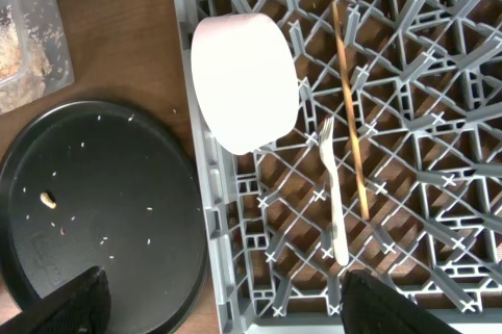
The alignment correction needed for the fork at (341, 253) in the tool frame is 123 mm right and 170 mm down.
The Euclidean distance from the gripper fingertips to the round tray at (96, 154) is 432 mm.
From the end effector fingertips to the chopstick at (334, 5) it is 370 mm.
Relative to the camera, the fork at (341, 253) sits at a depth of 366 mm.
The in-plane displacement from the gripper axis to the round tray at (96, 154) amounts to 188 mm left and 118 mm down.
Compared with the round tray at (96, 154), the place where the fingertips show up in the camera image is lower.
